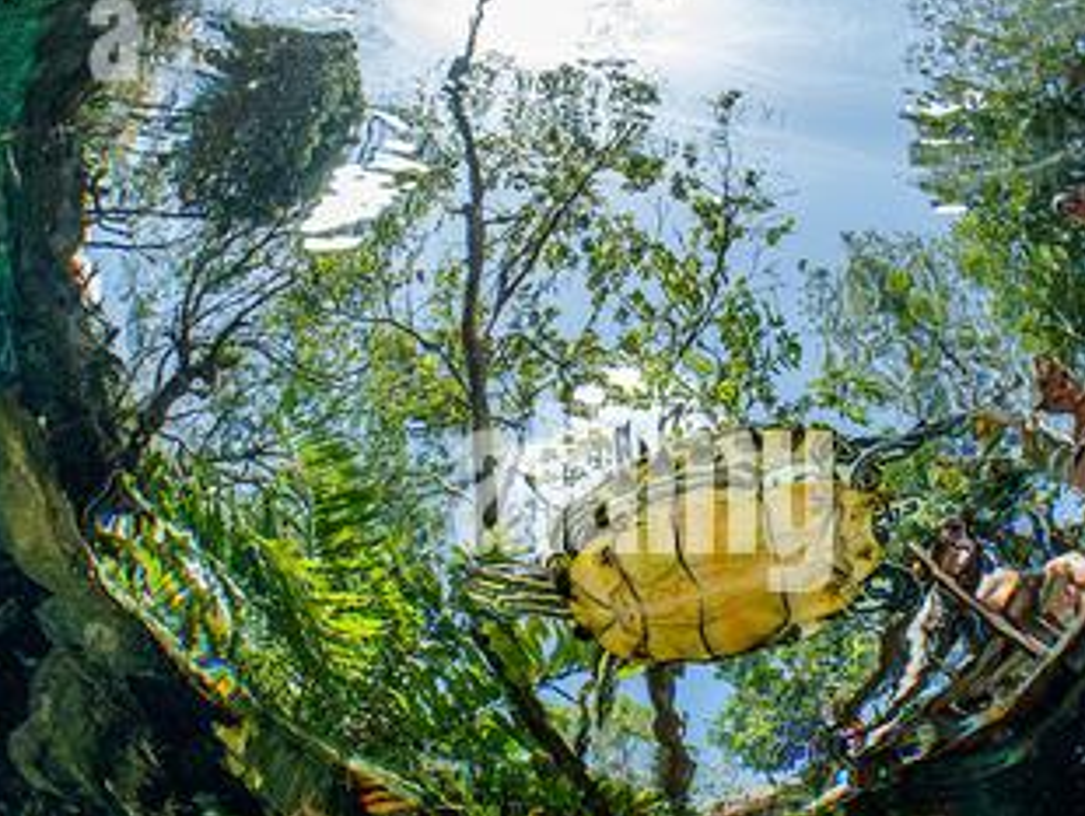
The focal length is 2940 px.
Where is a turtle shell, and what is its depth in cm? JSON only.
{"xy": [719, 548], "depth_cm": 199.2}
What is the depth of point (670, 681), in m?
2.014
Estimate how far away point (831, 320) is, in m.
1.949
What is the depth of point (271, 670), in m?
2.065
